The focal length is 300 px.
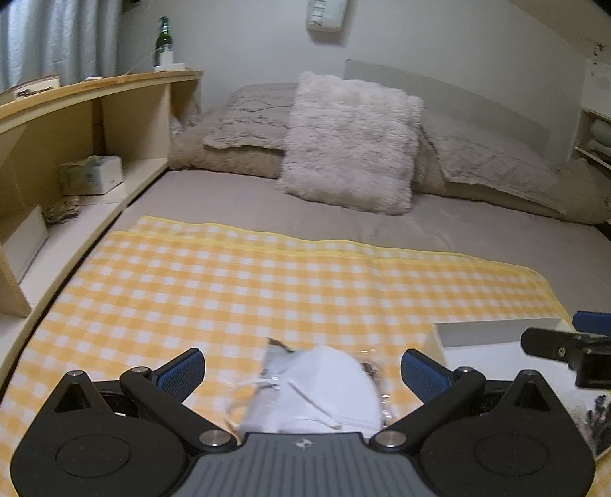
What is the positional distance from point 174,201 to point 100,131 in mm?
469

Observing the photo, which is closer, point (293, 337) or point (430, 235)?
point (293, 337)

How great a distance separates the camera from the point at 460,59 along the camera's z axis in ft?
3.227

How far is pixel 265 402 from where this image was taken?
27.0cm

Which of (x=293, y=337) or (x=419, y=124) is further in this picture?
(x=419, y=124)

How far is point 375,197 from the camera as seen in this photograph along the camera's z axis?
73.8cm

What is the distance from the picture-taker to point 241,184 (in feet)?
2.650

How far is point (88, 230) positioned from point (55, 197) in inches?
10.97

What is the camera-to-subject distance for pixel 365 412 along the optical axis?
0.263m

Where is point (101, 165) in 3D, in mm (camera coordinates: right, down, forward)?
(-486, -215, 577)

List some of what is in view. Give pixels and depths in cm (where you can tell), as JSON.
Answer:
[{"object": "yellow checked cloth", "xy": [244, 294], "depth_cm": 44.4}, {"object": "clear wrapper", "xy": [316, 390]}]

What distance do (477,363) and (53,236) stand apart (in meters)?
0.799

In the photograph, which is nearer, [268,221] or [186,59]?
[268,221]

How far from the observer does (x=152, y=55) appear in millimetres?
871

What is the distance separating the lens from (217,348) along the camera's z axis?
0.347 metres

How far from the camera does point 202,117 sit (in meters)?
0.887

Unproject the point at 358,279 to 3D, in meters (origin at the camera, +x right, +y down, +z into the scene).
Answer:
(0.093, 0.053, 0.515)

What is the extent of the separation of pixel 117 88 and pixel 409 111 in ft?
2.369
